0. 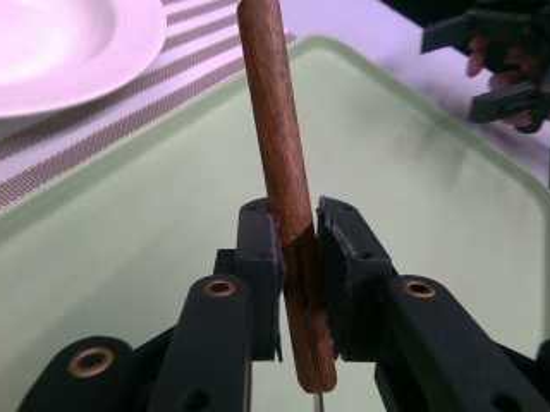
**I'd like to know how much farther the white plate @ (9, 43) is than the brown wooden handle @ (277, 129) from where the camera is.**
0.122 m

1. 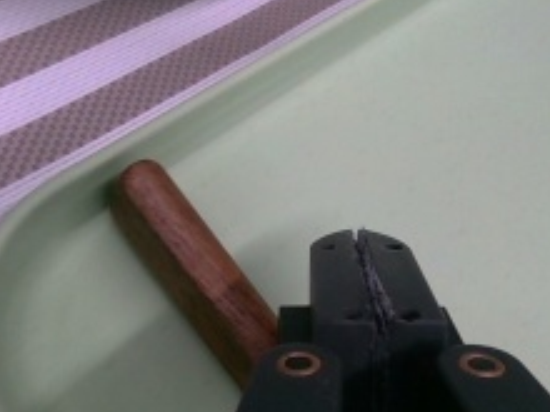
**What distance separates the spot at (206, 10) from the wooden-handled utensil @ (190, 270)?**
0.084 m

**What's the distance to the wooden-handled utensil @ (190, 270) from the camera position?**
0.111 m

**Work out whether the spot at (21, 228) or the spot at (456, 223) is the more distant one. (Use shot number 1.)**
the spot at (456, 223)

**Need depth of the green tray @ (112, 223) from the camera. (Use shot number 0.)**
0.174 m

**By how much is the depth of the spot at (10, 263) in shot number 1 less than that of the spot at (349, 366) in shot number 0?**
0.073 m

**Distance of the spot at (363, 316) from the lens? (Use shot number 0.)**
0.077 m

